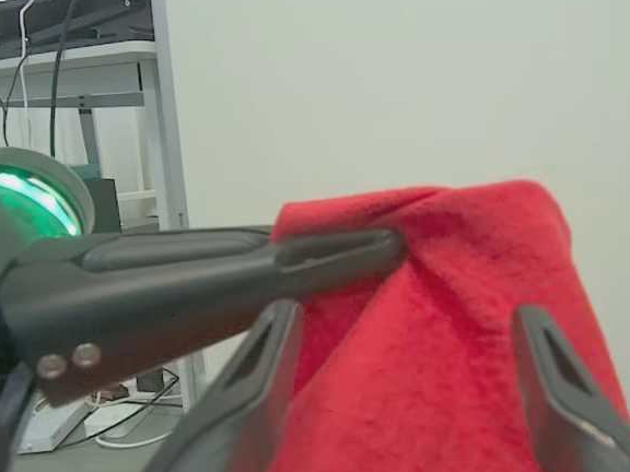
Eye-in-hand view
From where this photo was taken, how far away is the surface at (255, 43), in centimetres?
I'd say 72.3 centimetres.
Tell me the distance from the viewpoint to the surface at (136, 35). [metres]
It's about 0.946 metres away.
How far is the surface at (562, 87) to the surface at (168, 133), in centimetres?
About 54.1 centimetres, straight-line.
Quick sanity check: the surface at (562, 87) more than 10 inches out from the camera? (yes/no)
Yes
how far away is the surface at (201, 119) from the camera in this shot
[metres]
Roughly 0.794 metres.
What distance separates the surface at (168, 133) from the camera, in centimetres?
82.2 centimetres.
